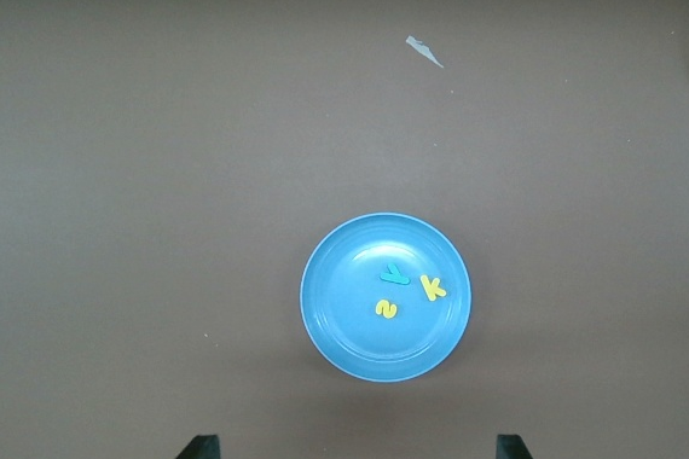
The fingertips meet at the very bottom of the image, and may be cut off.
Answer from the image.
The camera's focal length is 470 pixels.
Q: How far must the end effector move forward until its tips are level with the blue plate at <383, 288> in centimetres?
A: 39.5 centimetres or so.
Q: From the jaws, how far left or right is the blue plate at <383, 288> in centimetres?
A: Best guess: 0.3 centimetres to the right.
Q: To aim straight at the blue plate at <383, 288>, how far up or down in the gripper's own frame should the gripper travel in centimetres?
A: Approximately 0.5 centimetres up.
